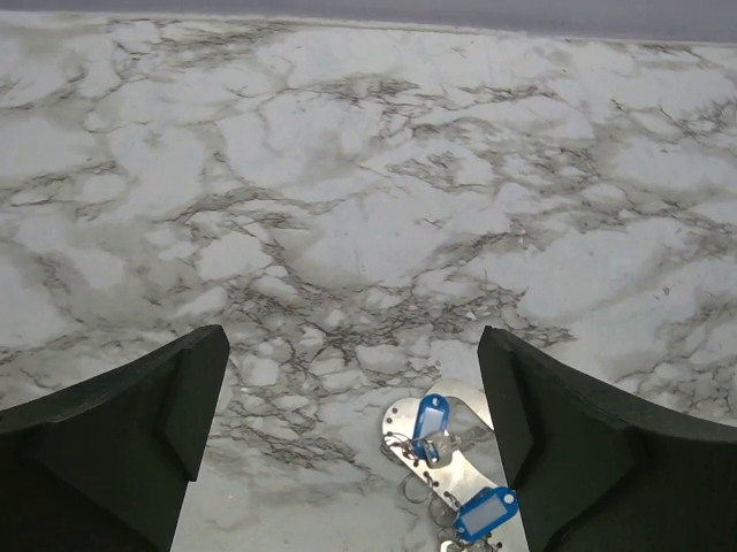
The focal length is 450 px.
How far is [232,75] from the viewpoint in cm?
42.5

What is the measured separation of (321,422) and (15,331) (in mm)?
239

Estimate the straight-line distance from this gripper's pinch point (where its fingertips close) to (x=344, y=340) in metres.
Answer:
0.21

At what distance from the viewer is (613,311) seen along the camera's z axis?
15.38 inches

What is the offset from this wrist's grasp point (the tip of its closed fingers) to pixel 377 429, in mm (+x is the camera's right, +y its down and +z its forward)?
(10, 93, 191)

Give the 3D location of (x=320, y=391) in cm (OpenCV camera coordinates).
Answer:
(-3.9, 8.4, 34.4)

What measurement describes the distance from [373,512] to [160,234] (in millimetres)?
273

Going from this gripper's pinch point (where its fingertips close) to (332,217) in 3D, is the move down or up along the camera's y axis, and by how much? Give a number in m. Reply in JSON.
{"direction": "up", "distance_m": 0.074}

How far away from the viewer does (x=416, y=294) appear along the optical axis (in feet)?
1.23

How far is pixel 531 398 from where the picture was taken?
0.10 meters

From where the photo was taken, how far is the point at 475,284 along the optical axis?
1.262ft

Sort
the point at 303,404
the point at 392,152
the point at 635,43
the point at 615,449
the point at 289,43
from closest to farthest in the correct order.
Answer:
the point at 615,449 → the point at 303,404 → the point at 392,152 → the point at 289,43 → the point at 635,43

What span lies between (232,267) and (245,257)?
14 mm

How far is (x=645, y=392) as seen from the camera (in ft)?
1.22

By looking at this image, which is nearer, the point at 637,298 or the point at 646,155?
the point at 637,298

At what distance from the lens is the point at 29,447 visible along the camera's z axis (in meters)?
0.06

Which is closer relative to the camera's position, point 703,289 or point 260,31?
point 703,289

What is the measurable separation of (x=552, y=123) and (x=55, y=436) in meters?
0.48

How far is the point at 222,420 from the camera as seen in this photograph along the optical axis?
0.33 m

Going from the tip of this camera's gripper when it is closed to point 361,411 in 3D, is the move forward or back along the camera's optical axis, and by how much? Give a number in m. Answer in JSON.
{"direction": "forward", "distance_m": 0.194}

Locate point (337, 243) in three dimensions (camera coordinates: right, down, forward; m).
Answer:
(-0.029, -0.032, 0.383)

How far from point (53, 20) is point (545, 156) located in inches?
19.12

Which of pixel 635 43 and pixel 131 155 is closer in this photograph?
pixel 131 155

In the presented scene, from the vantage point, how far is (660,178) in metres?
0.44

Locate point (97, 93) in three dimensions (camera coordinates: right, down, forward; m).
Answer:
(-0.249, -0.170, 0.403)

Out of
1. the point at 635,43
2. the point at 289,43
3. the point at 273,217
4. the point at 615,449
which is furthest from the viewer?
the point at 635,43

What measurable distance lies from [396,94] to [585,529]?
0.42m
